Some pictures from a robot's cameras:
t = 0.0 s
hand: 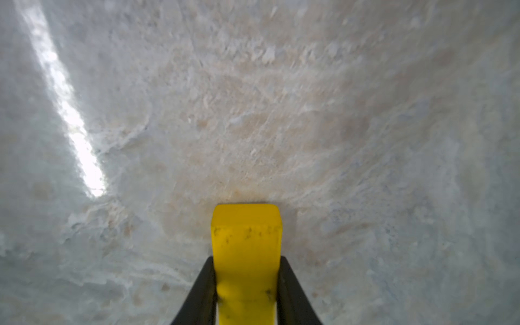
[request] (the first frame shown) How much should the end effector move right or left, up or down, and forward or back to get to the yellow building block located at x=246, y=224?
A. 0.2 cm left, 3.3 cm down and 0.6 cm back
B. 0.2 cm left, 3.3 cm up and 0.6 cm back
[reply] B
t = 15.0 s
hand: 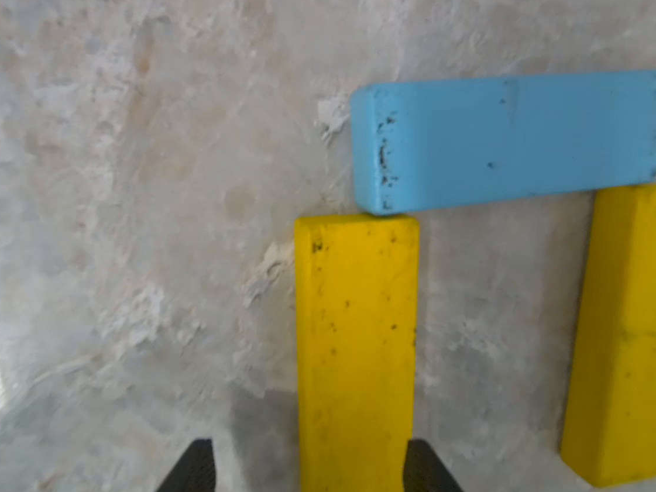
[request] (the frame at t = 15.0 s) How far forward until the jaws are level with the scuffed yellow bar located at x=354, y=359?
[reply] 1.3 cm
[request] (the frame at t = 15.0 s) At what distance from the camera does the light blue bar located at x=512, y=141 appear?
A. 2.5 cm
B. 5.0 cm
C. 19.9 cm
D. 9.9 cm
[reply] D
